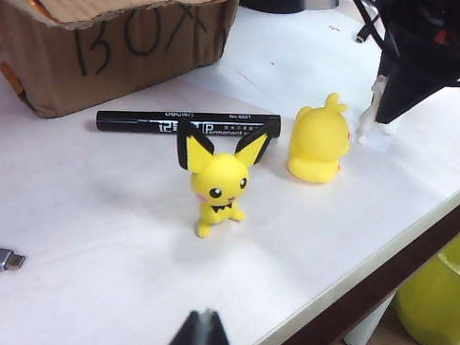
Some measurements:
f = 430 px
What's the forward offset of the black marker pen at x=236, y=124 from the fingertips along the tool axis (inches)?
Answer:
9.1
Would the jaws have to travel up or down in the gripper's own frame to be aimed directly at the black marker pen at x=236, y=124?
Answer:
down
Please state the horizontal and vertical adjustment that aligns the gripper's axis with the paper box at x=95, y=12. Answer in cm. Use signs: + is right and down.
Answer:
-7.0, -3.5
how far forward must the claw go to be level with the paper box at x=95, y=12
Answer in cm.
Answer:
16.2
